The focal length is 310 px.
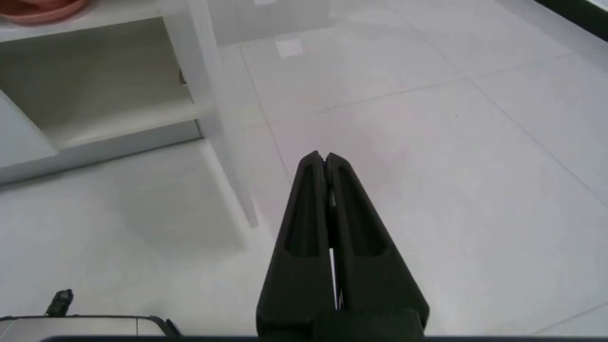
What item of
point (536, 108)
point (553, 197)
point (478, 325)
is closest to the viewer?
point (478, 325)

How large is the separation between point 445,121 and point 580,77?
2.073ft

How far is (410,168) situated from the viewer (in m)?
0.907

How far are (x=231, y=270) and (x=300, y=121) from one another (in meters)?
0.524

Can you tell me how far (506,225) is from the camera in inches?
31.42

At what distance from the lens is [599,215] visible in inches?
32.02

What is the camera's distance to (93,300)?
2.267 ft

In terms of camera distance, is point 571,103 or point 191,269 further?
point 571,103

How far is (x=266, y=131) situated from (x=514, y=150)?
776mm

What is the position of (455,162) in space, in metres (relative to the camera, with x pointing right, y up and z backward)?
(0.455, 0.029, -0.919)

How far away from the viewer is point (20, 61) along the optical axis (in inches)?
40.55

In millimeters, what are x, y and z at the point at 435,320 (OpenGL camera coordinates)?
(284, -318, -661)

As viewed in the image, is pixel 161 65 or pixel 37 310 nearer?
pixel 37 310

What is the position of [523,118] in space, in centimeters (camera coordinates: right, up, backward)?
(74.6, 18.4, -103.6)

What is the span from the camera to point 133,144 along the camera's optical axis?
36.66 inches

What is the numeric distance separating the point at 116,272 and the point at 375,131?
0.818 metres

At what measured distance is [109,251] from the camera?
760mm

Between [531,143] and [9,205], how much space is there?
60.78 inches

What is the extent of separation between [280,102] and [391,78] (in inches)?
17.21

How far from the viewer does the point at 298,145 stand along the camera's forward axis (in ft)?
3.149

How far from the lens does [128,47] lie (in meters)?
1.073

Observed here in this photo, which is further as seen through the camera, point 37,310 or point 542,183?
point 542,183

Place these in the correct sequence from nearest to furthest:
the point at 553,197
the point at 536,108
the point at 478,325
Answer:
1. the point at 478,325
2. the point at 553,197
3. the point at 536,108
